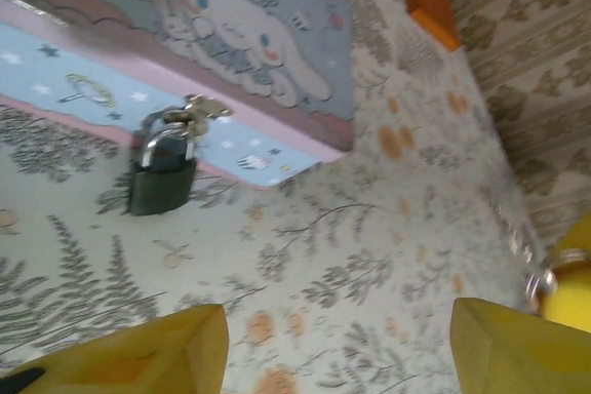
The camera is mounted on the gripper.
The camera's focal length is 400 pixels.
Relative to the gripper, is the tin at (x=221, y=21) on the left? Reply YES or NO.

YES.

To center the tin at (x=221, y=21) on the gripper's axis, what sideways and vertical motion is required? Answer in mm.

left by 54, up by 56

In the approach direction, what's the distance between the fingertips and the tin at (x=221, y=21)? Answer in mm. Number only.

128

